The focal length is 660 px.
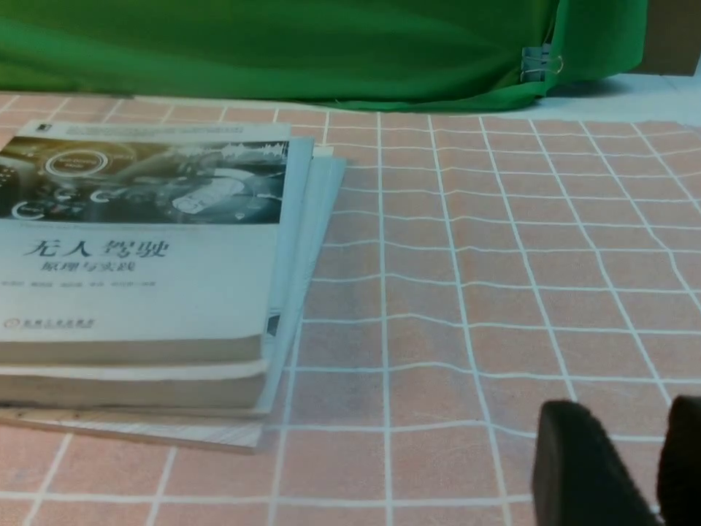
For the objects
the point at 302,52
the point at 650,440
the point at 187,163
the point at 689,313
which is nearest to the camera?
the point at 650,440

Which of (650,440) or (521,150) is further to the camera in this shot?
(521,150)

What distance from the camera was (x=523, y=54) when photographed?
53.2 centimetres

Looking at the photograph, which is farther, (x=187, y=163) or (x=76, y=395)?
(x=187, y=163)

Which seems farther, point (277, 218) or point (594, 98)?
point (594, 98)

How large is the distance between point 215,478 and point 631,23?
0.47 m

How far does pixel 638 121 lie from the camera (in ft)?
1.72

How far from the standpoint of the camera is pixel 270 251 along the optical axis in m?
0.33

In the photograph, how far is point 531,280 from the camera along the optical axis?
359 millimetres

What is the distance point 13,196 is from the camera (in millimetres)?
379

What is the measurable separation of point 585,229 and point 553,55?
0.20m

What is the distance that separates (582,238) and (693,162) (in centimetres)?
14.2

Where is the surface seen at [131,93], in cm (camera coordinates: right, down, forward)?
(-18.8, -14.6, 58.8)

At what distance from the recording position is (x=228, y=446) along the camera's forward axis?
0.27m

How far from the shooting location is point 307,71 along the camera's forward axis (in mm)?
564

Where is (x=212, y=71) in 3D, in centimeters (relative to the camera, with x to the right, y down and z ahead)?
(-11.7, -16.2, 57.4)

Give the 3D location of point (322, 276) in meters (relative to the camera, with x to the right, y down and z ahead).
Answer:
(-0.015, 0.008, 0.367)

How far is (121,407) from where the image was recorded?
0.917 feet

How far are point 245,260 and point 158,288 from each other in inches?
1.69

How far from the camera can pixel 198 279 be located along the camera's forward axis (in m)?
0.31

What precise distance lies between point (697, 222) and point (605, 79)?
240 mm

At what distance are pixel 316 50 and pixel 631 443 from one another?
1.335 feet

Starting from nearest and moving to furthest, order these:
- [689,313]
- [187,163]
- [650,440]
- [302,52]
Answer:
1. [650,440]
2. [689,313]
3. [187,163]
4. [302,52]
